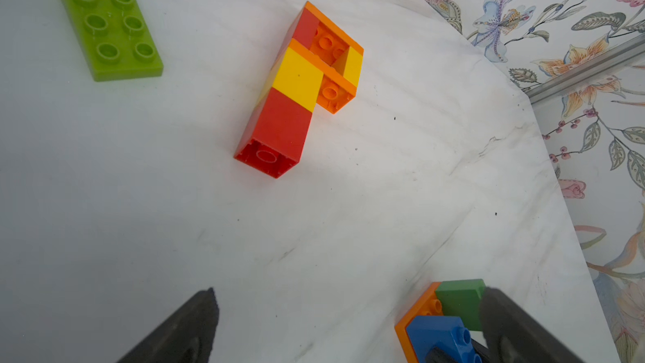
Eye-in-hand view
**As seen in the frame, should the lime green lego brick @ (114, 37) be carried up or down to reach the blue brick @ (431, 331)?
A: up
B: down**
B

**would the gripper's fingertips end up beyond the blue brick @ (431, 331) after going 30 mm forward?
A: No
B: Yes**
A

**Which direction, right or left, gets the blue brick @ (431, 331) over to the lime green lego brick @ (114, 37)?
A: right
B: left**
B

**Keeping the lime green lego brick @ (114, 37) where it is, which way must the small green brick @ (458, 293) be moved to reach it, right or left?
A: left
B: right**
A

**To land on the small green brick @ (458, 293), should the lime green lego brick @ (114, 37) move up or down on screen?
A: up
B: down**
B

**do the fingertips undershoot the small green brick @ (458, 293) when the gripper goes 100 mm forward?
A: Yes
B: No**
B

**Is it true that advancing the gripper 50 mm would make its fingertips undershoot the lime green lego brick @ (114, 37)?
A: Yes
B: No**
A

